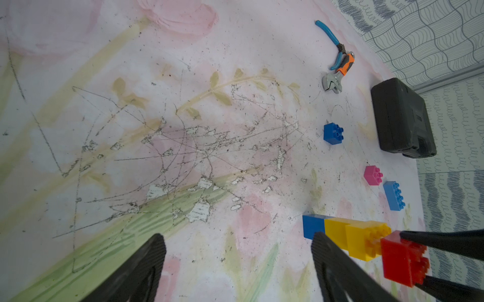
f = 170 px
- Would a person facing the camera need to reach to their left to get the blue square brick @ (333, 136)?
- yes
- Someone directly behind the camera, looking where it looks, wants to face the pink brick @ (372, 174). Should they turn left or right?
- right
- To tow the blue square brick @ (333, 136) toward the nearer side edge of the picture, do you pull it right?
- yes
